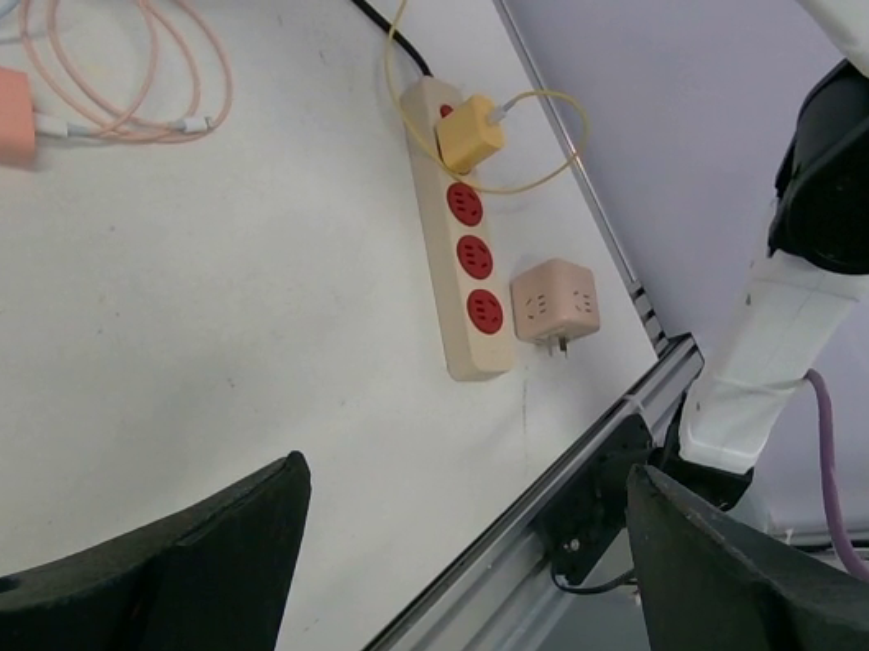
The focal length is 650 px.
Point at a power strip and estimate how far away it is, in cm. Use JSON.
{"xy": [467, 286], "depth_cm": 49.6}
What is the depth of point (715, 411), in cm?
42.4
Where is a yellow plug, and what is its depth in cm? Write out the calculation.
Location: (467, 135)
Edges: (440, 155), (490, 120)
Size in pixels = sqrt((490 - 440)**2 + (155 - 120)**2) = 61 px
Real size ~ 4.8 cm
Distance = focal length * real size / size in pixels = 650 * 4.8 / 61 = 51.1 cm
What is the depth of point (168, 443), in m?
0.345
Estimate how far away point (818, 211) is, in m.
0.283
